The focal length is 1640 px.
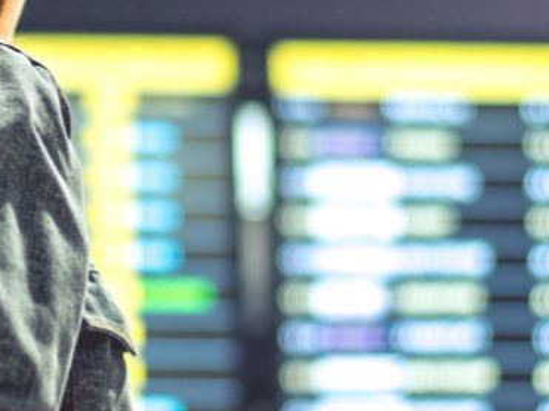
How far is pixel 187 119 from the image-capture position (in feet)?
8.77

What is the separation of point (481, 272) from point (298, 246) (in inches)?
12.2

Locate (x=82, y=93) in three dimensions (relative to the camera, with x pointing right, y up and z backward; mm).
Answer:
(-311, 180, -2641)

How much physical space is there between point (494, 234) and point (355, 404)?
0.37 m

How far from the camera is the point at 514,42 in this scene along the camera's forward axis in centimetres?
278

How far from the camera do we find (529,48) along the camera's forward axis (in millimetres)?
2786

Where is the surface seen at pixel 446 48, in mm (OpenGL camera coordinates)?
(284, 262, -2760)

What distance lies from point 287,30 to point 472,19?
33 cm

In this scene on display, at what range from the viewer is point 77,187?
0.89 metres

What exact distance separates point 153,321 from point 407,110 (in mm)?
553

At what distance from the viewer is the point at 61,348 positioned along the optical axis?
82cm

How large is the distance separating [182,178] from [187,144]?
0.06m

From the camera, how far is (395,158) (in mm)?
2741

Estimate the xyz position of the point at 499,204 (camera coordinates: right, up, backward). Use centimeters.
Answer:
(37, 0, -275)

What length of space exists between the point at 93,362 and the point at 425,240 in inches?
72.9

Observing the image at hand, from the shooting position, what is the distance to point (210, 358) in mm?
2629

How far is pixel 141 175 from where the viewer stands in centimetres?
265

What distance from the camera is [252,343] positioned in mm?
2623
